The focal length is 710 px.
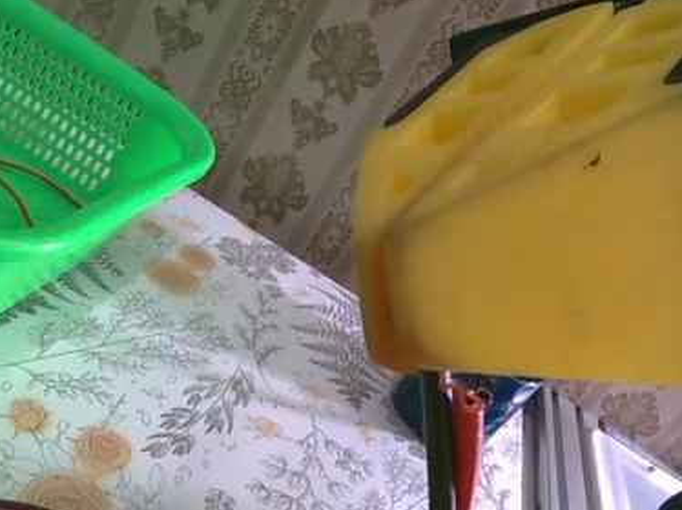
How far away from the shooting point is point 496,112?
0.088 m

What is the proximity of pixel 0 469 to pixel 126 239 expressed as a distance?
0.747 feet

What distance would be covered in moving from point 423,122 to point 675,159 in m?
0.036

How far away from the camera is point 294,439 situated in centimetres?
44.5

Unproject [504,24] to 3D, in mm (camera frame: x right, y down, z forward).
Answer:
(30, -42, 130)

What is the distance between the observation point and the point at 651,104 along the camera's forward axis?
2.72 inches

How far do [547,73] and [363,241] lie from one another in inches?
1.47

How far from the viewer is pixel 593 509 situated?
553 mm

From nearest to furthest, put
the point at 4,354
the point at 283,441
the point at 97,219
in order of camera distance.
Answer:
the point at 97,219
the point at 4,354
the point at 283,441

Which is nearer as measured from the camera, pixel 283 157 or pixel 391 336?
pixel 391 336

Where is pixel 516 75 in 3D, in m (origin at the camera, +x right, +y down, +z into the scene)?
(0.024, -0.024, 0.096)

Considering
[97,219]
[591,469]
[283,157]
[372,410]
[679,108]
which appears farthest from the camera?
[283,157]

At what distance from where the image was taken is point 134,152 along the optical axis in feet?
1.697

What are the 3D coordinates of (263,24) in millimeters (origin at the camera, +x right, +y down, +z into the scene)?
(-65, -199, 643)

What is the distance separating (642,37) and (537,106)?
1.9cm

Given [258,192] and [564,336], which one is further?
[258,192]

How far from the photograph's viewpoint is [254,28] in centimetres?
64.6

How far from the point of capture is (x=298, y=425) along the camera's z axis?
0.459 m

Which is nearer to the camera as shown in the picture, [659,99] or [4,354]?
[659,99]

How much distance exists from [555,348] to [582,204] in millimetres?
15

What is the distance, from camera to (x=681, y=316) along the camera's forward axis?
0.071 metres

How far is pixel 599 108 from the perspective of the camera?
7.9cm

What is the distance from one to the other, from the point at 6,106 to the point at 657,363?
54.1cm
